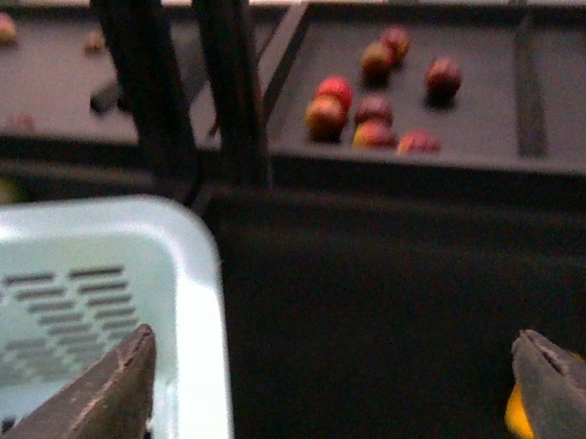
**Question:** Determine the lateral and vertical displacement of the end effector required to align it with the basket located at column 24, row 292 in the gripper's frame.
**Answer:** left 14.4 centimetres; down 7.3 centimetres

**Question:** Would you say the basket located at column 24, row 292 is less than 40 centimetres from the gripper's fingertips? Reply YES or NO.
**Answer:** YES

